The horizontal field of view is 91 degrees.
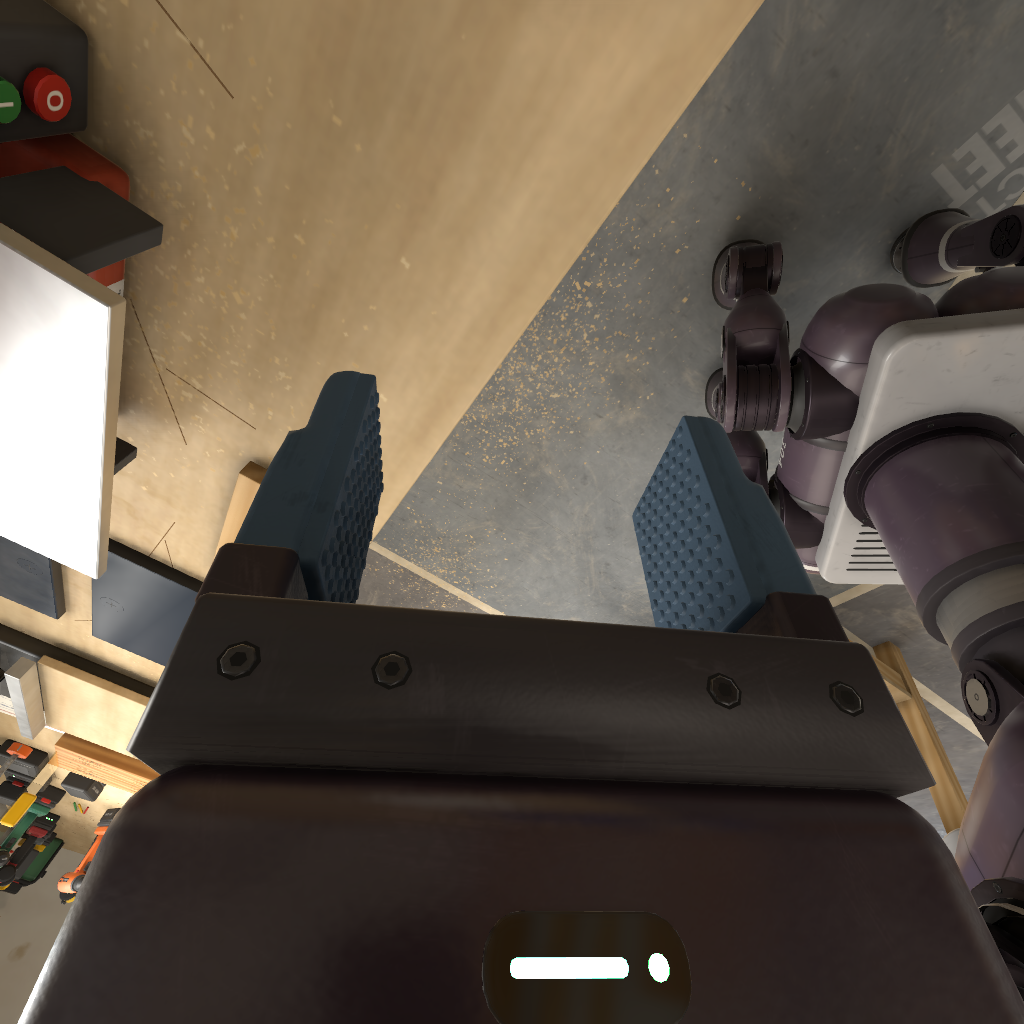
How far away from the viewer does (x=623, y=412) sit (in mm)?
1349

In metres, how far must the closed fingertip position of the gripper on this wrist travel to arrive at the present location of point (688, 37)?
0.275

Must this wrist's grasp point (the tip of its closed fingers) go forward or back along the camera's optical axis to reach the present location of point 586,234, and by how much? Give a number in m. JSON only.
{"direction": "forward", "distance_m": 0.194}

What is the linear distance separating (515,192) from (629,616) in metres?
1.771

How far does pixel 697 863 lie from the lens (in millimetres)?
52

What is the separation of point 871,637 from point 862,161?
150.1cm

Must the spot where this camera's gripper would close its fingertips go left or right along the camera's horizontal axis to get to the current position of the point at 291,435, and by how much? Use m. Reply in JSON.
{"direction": "left", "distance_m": 0.044}

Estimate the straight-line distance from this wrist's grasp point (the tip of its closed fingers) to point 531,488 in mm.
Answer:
1455

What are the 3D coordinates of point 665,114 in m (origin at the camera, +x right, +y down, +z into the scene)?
(0.085, -0.220, 0.278)

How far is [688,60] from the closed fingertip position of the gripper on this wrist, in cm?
27.2

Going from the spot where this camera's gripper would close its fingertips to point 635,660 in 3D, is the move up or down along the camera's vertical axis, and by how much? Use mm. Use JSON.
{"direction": "down", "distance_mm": 35}

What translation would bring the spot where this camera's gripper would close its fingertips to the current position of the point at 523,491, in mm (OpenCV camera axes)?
(34, -50, 1467)

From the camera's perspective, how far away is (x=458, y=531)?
177.6cm

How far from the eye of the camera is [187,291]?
1.321 feet

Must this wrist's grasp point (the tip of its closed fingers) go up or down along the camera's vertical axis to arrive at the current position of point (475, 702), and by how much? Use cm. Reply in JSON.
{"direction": "down", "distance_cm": 3.8}

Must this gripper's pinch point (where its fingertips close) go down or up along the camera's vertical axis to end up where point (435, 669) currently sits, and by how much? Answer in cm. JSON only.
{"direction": "down", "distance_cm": 3.5}

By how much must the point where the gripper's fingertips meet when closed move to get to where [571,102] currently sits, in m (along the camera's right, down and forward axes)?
(0.031, -0.215, 0.151)

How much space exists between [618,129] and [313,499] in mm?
310

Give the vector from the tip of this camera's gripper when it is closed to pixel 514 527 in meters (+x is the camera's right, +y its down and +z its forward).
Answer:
(0.006, 0.068, 1.582)

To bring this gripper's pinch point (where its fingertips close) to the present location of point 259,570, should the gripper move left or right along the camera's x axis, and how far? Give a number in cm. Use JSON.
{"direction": "left", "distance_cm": 3.9}
